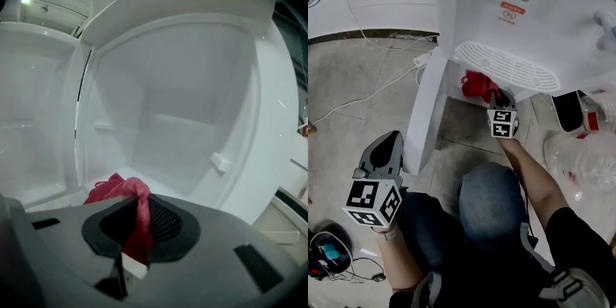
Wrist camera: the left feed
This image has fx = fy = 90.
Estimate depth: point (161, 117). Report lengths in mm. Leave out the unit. 230
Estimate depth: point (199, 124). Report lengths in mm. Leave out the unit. 192
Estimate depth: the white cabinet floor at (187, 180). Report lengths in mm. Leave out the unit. 226
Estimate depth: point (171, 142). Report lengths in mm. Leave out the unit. 231
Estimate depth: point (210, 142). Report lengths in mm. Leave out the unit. 187
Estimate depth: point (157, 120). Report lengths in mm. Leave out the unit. 237
